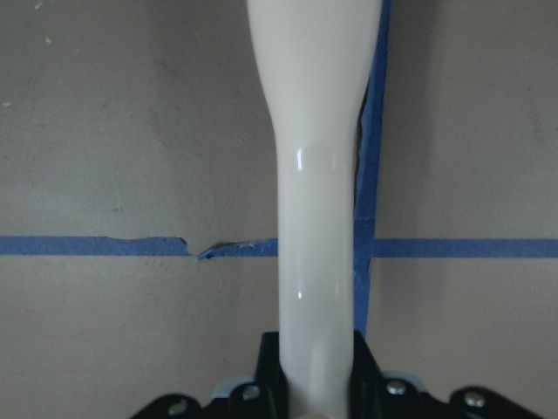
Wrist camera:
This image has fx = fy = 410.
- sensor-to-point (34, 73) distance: 16.8 cm
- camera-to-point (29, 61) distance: 16.7 cm
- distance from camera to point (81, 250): 19.5 cm
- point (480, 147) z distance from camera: 17.4 cm
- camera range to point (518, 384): 21.6 cm
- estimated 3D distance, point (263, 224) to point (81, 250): 8.9 cm
